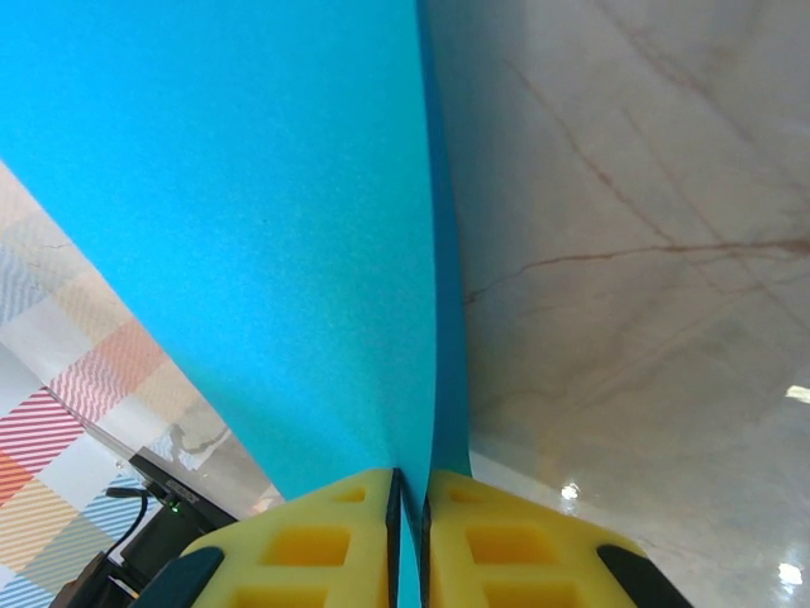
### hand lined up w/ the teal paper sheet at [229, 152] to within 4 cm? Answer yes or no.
No

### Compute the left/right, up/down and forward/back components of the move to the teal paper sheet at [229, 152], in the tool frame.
Left 2.6 cm; up 6.1 cm; forward 0.7 cm

